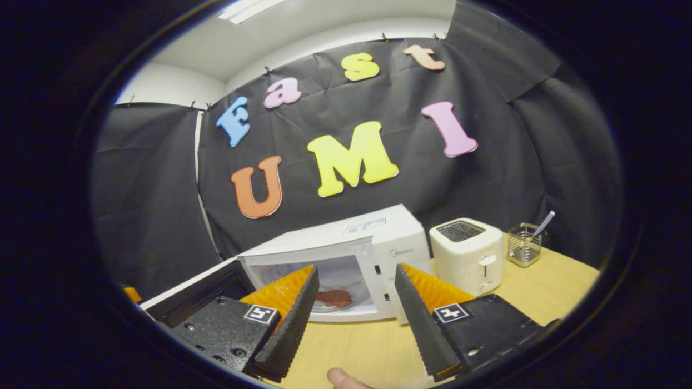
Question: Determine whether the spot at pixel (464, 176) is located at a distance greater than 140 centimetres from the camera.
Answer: Nope.

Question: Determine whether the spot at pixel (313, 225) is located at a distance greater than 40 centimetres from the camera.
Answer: Yep.

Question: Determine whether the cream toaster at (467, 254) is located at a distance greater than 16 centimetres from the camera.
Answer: Yep.

